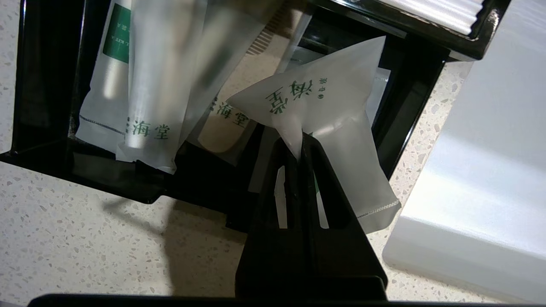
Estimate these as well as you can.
Q: Range to the point at (x=411, y=219) in m? Round it.
A: 0.24
Q: Taking depth into account, what's the distance between the point at (x=411, y=219) and the point at (x=218, y=56) in m? Round it.
A: 0.20
Q: 0.3 metres: is the point at (x=248, y=123) farther than that from the camera?
A: no
Q: From where this photo was taken, how far away is the point at (x=218, y=56) in m? Round it.
A: 0.17
